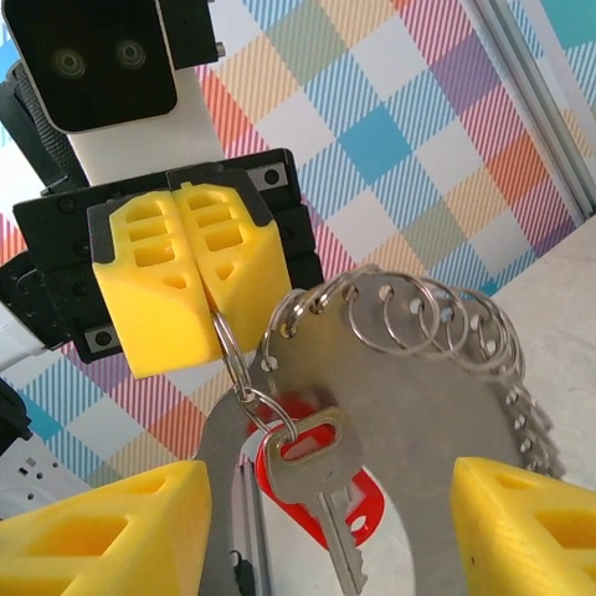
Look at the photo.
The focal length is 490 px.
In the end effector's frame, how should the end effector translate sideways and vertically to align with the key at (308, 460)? Shift 0.2 inches left and 1.0 inches down.
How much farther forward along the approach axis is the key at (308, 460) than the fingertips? 1.3 inches.
